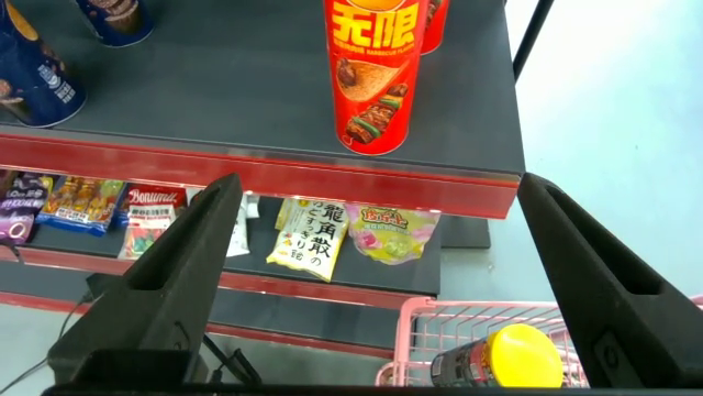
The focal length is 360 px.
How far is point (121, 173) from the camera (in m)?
0.356
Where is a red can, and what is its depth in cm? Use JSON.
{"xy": [375, 26], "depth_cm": 19.3}
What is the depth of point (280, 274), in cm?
70.0
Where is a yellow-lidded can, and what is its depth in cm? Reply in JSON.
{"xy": [511, 359], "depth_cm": 33.9}
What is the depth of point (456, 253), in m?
1.231
